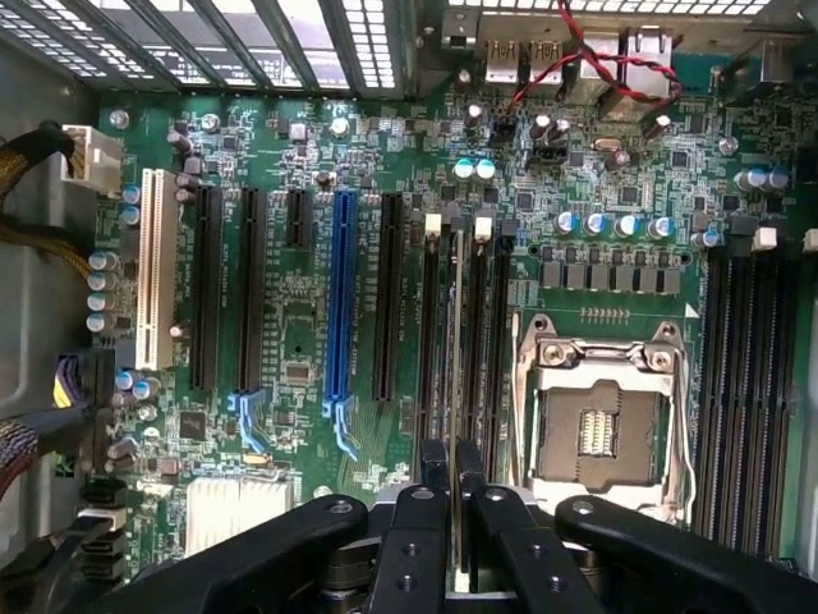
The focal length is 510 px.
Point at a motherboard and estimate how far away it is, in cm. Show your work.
Position in the image: (334, 284)
Opposite edges: (88, 325), (808, 303)
Size in pixels = √((808 − 88)² + (325 − 303)²) = 720 px
True size ≈ 31.5 cm
Depth = focal length × true size ÷ size in pixels = 510 × 31.5 ÷ 720 = 22.3 cm
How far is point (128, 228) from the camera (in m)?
0.22
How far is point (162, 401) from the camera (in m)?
0.23
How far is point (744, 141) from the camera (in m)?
0.22
